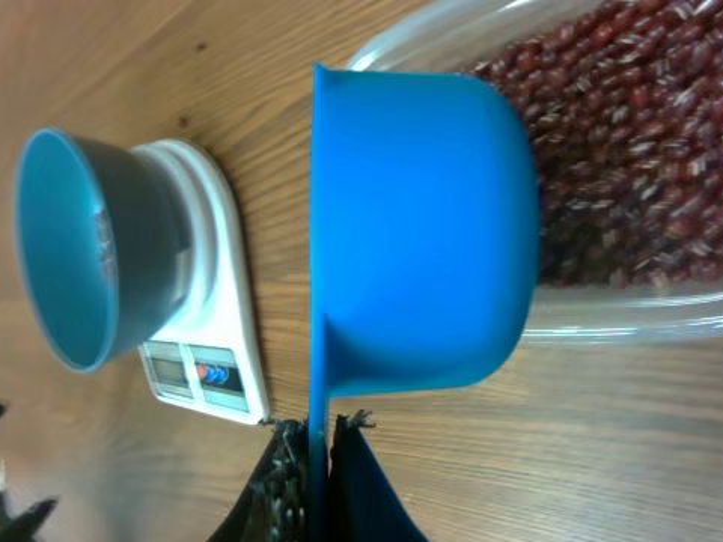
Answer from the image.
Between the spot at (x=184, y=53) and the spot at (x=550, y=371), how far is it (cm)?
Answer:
34.1 cm
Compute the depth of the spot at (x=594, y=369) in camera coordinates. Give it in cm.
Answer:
22.3 cm
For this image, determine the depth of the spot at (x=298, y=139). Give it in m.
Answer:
0.309 m
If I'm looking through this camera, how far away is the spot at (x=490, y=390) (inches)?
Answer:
10.1 in
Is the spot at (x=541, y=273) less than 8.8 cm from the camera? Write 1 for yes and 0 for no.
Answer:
0
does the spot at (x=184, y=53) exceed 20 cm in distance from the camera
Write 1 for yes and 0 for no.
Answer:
1
